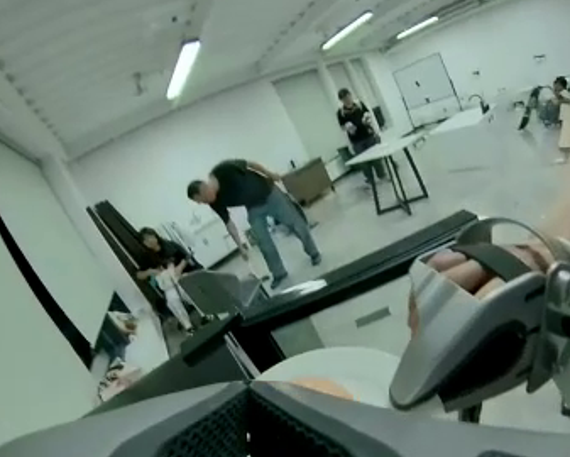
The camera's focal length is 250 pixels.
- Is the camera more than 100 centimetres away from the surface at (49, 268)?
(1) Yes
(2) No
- (1) Yes
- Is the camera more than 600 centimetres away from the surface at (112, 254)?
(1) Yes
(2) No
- (2) No
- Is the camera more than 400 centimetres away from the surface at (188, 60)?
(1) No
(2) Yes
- (1) No
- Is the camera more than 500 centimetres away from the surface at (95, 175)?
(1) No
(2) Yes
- (1) No
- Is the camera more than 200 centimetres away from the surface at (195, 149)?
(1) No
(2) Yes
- (2) Yes
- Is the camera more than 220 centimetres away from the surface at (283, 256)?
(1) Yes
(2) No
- (1) Yes
